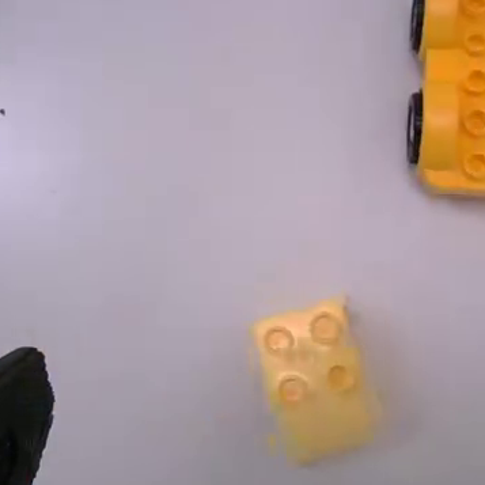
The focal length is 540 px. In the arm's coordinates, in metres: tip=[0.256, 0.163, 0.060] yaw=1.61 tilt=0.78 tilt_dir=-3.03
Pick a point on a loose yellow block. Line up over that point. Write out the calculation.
Loose yellow block: pixel (317, 378)
Going straight down, the gripper lands at: (321, 369)
Error right in the image: about -0.001 m
Error up in the image: about -0.003 m
Image right, in the arm's axes = (cos(yaw), sin(yaw)) = (cos(1.61), sin(1.61)) = (-0.039, 0.999)
Image up, in the arm's axes = (-sin(yaw), cos(yaw)) = (-0.999, -0.039)
Move = error right * image right + error up * image up = -0.001 * (-0.039, 0.999) + (-0.003) * (-0.999, -0.039) = (0.003, -0.001) m
New position = tip + move = (0.256, 0.163) + (0.003, -0.001) = (0.259, 0.162) m
Distance to move = sqrt(0.003^2 + (-0.001)^2) = 0.003 m
Lined up before the move (within 0.02 m)? 0.003 < 0.02, so yes
